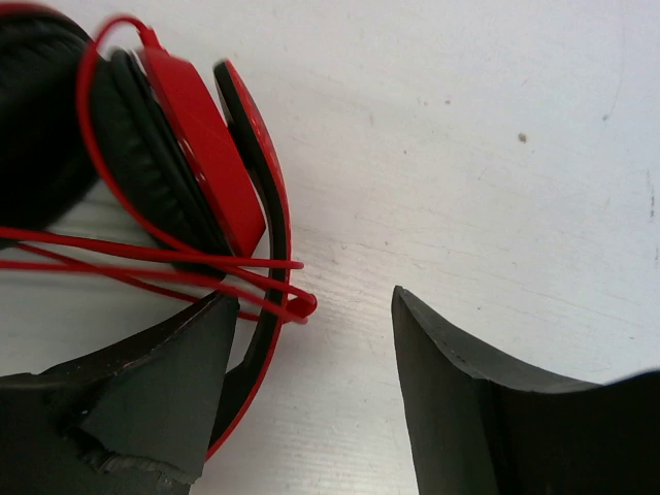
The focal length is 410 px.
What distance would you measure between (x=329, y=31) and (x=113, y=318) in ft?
0.628

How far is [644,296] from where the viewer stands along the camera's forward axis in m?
0.268

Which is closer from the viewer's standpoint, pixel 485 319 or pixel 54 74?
pixel 54 74

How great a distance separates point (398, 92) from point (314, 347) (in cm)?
15.4

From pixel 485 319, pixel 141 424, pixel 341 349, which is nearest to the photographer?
pixel 141 424

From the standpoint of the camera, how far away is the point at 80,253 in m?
0.184

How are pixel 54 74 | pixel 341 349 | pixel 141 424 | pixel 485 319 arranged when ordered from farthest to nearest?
pixel 485 319
pixel 341 349
pixel 54 74
pixel 141 424

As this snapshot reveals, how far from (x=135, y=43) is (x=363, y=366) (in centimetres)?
20.2

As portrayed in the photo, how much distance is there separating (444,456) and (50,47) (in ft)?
0.515

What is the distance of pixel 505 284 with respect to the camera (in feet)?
0.790

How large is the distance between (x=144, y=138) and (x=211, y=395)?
0.257 ft

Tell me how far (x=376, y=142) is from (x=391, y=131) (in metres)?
0.012

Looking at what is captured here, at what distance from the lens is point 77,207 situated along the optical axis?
18.6 centimetres

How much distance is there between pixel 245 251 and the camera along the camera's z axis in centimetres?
14.2

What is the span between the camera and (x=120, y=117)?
117 mm

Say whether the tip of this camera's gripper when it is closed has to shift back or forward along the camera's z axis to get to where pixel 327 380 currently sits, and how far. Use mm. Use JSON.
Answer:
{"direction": "forward", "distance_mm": 57}

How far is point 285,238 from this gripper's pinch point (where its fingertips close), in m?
0.026

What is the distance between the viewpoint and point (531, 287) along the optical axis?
0.805 ft

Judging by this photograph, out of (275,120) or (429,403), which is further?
(275,120)

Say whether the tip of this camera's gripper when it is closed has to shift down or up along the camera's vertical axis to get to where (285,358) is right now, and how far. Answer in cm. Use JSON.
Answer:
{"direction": "down", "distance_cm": 3.6}

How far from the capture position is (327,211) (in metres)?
0.217

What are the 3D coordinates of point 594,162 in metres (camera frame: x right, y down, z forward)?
(0.179, -0.062, 0.270)

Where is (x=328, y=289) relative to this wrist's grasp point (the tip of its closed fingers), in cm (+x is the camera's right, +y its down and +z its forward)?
(0.5, 0.2, 6.3)

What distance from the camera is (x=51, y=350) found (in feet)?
0.580

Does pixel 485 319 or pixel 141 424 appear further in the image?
pixel 485 319

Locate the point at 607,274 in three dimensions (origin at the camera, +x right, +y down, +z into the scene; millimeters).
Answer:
(182, 14, 262)

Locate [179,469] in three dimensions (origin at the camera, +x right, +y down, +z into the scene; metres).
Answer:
(-0.036, 0.052, 0.096)
